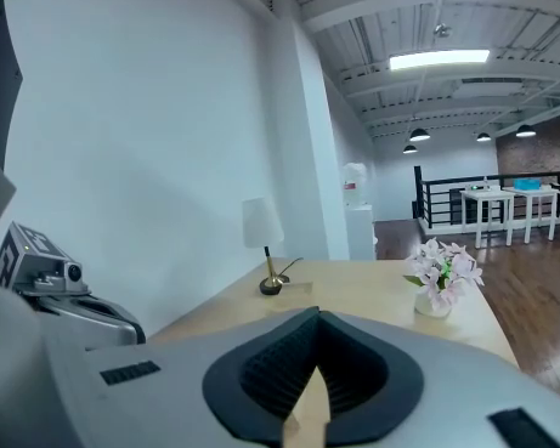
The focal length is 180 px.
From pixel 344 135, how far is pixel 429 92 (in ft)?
7.479

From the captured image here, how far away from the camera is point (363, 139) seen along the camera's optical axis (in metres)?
3.891

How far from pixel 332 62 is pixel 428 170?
11.373ft

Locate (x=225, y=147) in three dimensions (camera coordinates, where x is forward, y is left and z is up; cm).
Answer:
(88.2, 28.1, 37.4)

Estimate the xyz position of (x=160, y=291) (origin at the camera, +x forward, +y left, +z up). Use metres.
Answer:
(0.625, 0.442, -0.245)

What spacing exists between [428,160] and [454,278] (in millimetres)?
4810

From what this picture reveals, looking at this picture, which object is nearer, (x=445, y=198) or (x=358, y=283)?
(x=358, y=283)

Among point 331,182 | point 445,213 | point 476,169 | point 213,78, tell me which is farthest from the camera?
point 476,169

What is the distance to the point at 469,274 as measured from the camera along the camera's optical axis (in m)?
0.272

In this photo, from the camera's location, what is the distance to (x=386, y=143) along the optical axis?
3.924 metres

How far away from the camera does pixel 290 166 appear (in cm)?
123.6

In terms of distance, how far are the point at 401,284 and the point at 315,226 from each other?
76.3cm

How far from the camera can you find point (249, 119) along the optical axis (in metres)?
1.009

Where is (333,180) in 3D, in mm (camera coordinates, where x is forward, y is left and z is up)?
(1416, -426, 358)

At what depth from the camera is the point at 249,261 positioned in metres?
1.001

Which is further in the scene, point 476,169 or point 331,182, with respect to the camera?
point 476,169

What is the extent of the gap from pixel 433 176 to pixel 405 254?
9.589 feet

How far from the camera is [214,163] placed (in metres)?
0.834

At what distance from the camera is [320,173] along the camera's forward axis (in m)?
1.199

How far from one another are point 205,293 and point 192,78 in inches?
37.52

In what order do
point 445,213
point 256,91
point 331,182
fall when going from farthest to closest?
point 445,213, point 331,182, point 256,91

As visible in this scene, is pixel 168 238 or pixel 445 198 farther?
pixel 445 198

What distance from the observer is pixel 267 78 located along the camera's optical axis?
3.685ft
